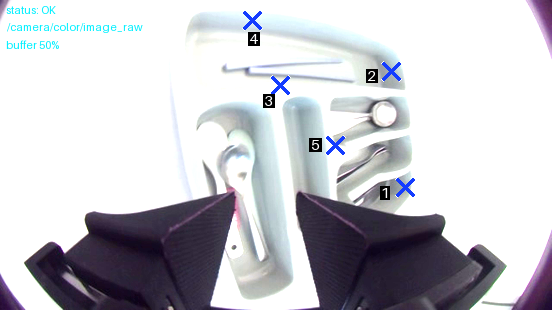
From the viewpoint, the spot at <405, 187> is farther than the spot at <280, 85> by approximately 10.1 cm.
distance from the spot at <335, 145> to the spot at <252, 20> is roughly 14.1 cm
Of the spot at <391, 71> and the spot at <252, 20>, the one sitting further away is the spot at <391, 71>.
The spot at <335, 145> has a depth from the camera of 17.9 cm.
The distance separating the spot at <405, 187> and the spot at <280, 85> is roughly 30.0 cm.
